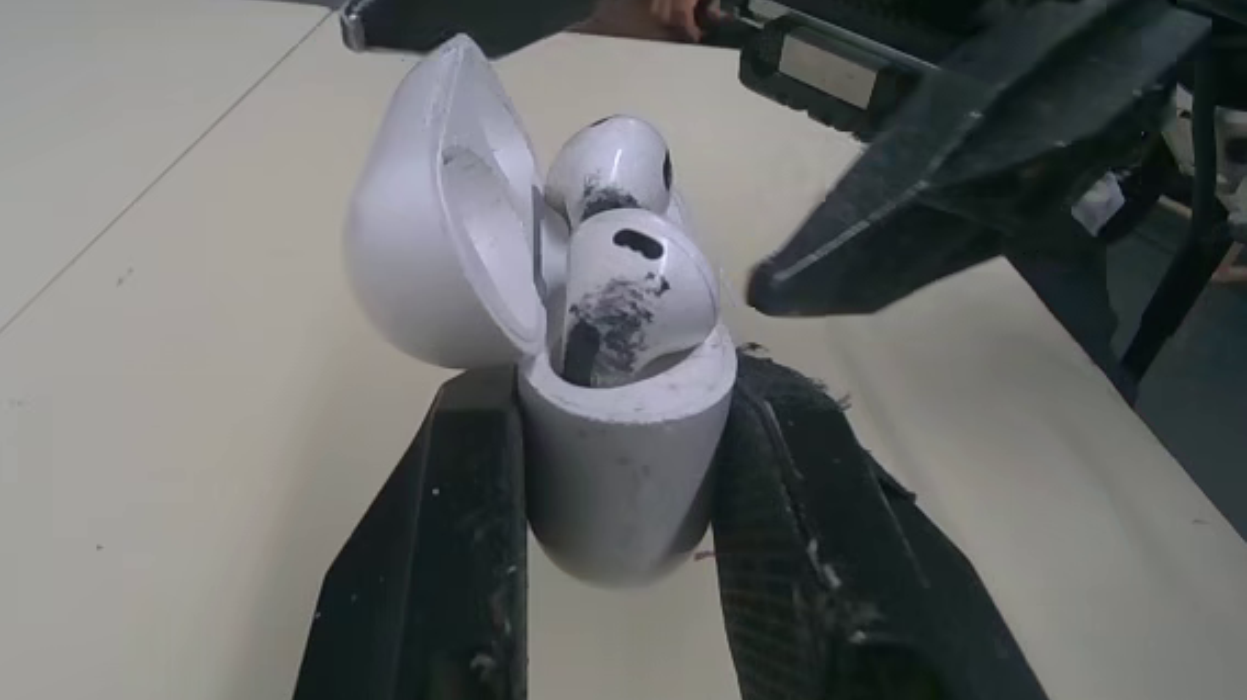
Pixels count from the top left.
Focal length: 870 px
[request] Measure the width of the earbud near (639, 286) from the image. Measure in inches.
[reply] 0.5 inches
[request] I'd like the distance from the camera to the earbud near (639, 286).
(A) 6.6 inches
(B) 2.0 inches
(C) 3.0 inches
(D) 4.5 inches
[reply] C
